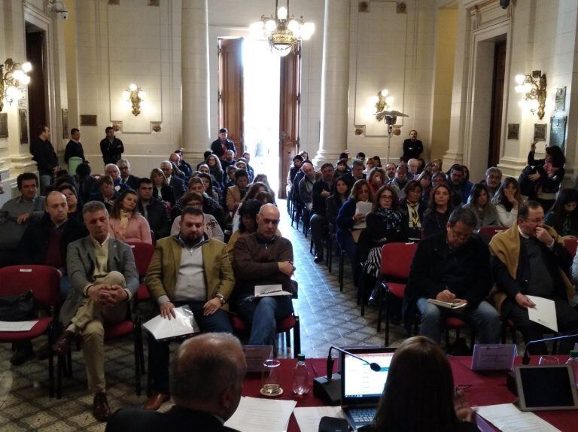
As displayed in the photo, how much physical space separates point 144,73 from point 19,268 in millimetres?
11460

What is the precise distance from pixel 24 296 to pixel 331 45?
10.7m

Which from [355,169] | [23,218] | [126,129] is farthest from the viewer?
[126,129]

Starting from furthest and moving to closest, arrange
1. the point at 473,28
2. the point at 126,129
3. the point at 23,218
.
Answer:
1. the point at 126,129
2. the point at 473,28
3. the point at 23,218

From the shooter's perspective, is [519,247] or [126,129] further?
[126,129]

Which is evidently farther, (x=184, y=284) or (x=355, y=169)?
(x=355, y=169)

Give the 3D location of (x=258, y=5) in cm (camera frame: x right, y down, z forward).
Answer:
(-76, -525, 1543)

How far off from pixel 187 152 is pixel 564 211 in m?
9.27

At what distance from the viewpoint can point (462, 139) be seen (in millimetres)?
13234

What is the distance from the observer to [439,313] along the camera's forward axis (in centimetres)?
467

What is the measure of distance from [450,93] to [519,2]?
187 inches

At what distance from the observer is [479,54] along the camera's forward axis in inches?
498

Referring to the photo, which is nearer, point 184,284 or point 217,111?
point 184,284

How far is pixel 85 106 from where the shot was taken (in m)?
15.4

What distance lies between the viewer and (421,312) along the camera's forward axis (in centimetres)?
473

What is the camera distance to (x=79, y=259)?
184 inches

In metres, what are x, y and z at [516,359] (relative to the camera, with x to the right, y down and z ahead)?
(1.31, 0.82, 3.55)

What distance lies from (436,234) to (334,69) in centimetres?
969

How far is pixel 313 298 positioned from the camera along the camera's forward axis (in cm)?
711

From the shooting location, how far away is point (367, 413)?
2791 mm

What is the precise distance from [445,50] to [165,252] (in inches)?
488

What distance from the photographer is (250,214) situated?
18.0 feet

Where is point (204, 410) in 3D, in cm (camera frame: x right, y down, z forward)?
(-26, 60, 190)
